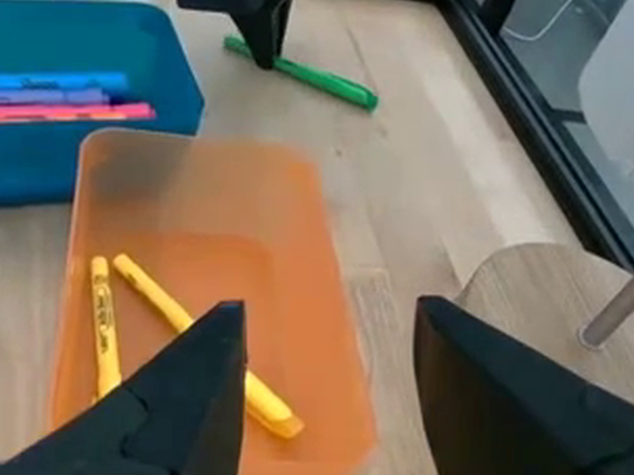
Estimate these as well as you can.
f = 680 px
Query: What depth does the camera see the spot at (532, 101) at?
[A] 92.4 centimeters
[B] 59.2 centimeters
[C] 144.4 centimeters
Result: [B]
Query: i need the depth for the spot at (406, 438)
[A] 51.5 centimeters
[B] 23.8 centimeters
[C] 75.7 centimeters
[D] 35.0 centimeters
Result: [D]
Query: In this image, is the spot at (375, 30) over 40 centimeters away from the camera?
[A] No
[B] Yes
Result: [B]
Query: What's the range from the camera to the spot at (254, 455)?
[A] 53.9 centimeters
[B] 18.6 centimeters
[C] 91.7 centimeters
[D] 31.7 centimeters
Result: [D]
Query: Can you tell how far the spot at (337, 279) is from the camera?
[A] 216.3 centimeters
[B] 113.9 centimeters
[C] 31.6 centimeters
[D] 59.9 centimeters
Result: [C]
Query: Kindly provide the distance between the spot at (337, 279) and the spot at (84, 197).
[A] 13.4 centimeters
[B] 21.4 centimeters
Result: [A]
